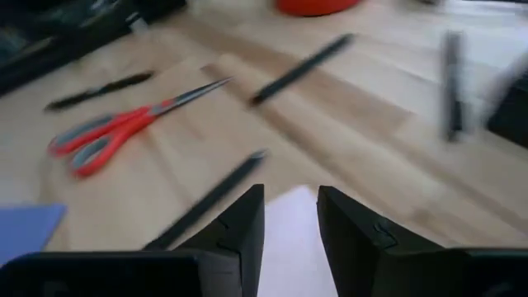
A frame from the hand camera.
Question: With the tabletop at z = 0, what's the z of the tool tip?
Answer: 73 mm

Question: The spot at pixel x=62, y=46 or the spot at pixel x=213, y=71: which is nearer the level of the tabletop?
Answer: the spot at pixel x=213, y=71

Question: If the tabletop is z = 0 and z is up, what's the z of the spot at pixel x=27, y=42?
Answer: 41 mm

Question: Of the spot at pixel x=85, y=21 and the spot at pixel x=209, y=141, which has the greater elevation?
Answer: the spot at pixel x=85, y=21

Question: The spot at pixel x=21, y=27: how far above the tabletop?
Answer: 65 mm

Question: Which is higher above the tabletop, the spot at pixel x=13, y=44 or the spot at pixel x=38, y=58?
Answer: the spot at pixel x=13, y=44

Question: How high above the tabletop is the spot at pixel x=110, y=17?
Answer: 27 mm

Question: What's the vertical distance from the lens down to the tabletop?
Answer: 168 mm

